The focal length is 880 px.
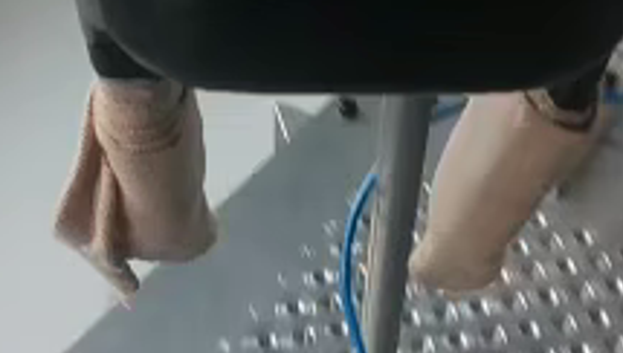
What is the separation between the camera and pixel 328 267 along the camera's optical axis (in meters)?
0.363

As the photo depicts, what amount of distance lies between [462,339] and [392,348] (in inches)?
2.90

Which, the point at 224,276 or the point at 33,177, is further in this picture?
the point at 33,177

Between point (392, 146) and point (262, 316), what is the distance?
146mm

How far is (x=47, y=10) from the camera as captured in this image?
181.6 cm

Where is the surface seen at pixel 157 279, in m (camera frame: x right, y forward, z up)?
(-0.063, 0.356, -0.042)

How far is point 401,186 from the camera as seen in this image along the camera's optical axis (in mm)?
225

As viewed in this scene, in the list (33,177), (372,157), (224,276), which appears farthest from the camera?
(33,177)

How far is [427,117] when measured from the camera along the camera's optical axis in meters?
0.211

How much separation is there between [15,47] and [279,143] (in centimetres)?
141.0

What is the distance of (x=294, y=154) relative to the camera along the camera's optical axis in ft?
1.373

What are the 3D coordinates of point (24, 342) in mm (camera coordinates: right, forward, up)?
(-391, 1186, -227)

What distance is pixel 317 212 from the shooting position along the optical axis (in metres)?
0.389

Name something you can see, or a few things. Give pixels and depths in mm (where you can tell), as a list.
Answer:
- blue cable [346,293]
- thin upright metal post [392,238]: 238 mm

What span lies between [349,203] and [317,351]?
0.083 metres

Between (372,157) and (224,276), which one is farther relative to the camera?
(372,157)

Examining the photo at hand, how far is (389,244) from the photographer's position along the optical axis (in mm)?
240

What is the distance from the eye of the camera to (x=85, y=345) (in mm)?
330
